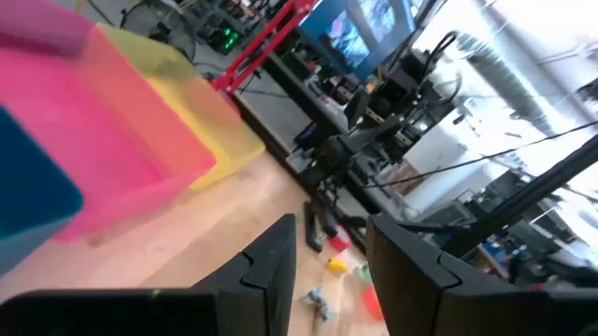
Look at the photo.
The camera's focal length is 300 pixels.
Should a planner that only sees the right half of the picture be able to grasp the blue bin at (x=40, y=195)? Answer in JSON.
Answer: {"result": "no"}
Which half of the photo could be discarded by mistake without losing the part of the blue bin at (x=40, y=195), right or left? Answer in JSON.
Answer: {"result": "right"}
